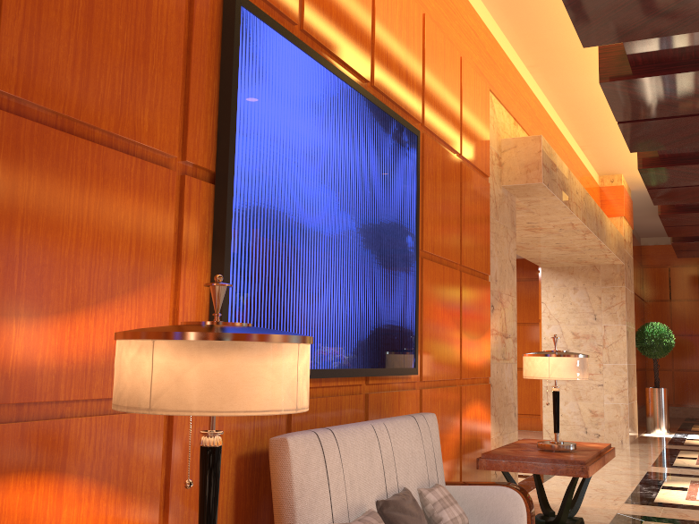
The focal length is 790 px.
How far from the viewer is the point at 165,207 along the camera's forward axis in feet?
8.67

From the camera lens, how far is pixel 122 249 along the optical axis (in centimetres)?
245

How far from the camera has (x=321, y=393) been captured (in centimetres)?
366

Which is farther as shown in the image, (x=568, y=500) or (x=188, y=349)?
(x=568, y=500)

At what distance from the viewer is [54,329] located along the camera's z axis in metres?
2.20

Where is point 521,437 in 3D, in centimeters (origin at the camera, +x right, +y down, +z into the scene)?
(275, 281, 1269)

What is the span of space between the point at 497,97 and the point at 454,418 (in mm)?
2940

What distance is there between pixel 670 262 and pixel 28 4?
60.3 feet

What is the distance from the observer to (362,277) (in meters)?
3.94

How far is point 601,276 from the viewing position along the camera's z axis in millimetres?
12402

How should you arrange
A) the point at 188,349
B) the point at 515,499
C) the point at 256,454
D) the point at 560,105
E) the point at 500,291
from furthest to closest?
1. the point at 560,105
2. the point at 500,291
3. the point at 515,499
4. the point at 256,454
5. the point at 188,349

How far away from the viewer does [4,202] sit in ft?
6.74

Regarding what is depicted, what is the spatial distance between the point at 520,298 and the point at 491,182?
797cm

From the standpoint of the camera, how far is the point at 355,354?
384cm

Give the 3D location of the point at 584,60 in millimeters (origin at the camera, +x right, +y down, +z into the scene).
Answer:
(2329, -1997, 7775)

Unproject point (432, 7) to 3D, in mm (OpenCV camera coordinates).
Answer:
(562, -1719, 5314)

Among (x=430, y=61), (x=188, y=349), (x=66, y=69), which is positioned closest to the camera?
(x=188, y=349)

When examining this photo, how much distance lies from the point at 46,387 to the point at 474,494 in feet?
8.54

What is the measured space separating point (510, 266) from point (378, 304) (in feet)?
10.7

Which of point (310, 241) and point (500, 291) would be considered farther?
point (500, 291)

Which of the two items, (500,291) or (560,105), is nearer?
(500,291)

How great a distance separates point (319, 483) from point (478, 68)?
13.9 ft

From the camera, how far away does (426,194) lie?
4.99 metres
